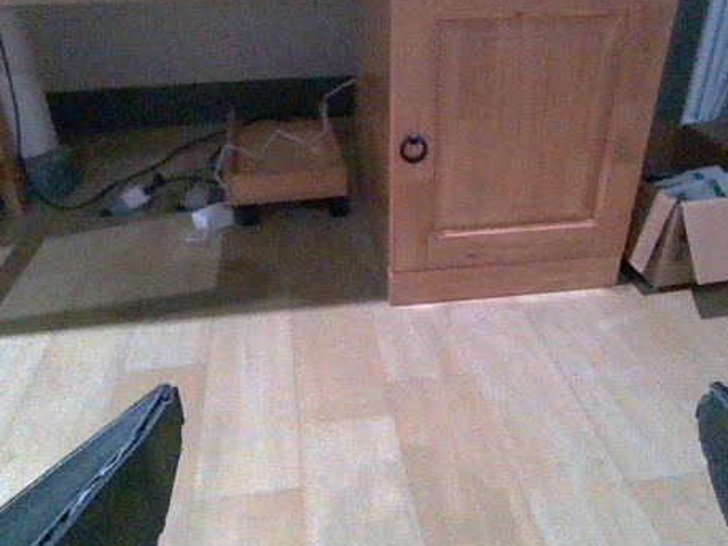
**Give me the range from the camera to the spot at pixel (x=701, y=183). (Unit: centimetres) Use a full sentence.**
As far as I can tell, the spot at pixel (x=701, y=183) is 105.9 cm from the camera.

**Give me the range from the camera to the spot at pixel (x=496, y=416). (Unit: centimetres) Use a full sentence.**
As far as I can tell, the spot at pixel (x=496, y=416) is 85.5 cm from the camera.

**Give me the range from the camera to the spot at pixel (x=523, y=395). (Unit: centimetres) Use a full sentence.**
As far as I can tell, the spot at pixel (x=523, y=395) is 88.4 cm from the camera.

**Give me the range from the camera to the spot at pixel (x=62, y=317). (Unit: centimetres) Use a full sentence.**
As far as I can tell, the spot at pixel (x=62, y=317) is 108.7 cm from the camera.

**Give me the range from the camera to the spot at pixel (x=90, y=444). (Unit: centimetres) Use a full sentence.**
As far as I can tell, the spot at pixel (x=90, y=444) is 8.5 cm from the camera.

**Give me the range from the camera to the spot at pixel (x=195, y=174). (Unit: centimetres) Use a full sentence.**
As far as I can tell, the spot at pixel (x=195, y=174) is 156.7 cm from the camera.

